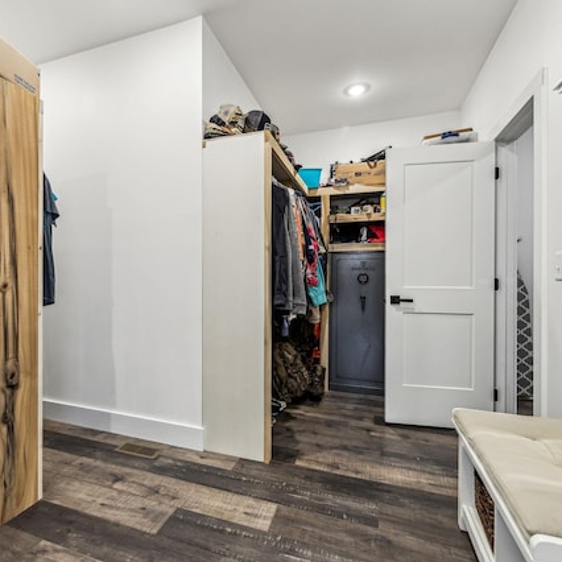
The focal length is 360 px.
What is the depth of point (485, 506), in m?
1.269
